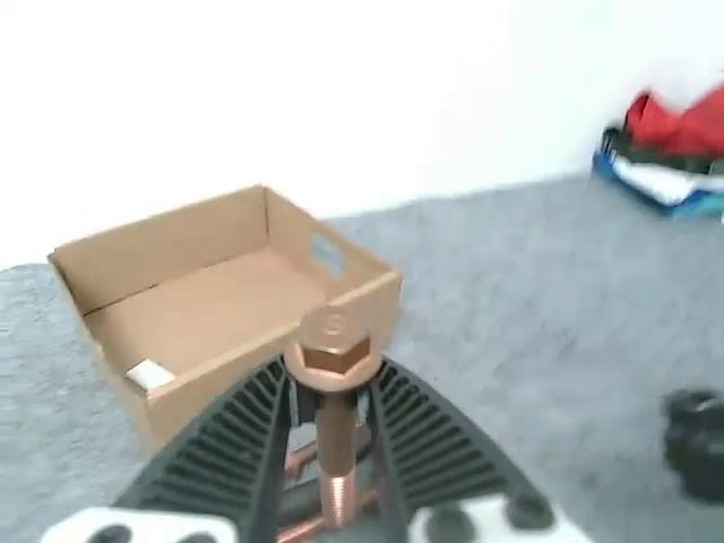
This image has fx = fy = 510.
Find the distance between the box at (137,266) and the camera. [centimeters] ~41.9 cm
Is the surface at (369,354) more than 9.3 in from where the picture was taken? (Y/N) N
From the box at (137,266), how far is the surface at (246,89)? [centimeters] ~18.4 cm
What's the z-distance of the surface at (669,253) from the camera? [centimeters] ~54.1 cm
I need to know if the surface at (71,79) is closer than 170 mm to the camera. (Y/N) N
